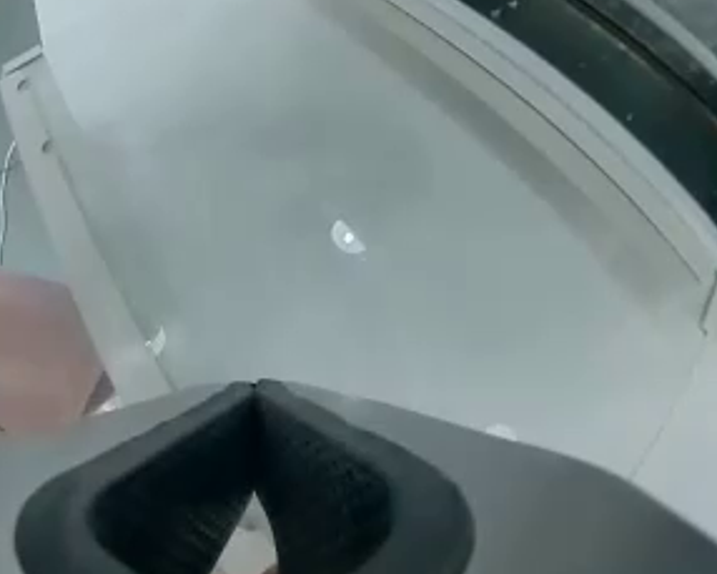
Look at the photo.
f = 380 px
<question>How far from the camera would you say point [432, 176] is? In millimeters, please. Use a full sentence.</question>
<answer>The depth of point [432, 176] is 254 mm.</answer>
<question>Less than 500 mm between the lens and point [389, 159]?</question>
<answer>yes</answer>
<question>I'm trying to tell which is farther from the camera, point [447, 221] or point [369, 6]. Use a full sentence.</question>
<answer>Between point [447, 221] and point [369, 6], the one lying at greater depth is point [369, 6].</answer>
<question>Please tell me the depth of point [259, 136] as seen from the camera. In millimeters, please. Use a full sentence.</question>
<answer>Point [259, 136] is at a depth of 249 mm.</answer>
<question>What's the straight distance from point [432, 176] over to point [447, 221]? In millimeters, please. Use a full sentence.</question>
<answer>The real-world distance between point [432, 176] and point [447, 221] is approximately 35 mm.</answer>
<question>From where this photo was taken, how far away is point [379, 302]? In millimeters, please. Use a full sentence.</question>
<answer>Point [379, 302] lies at roughly 224 mm from the camera.</answer>
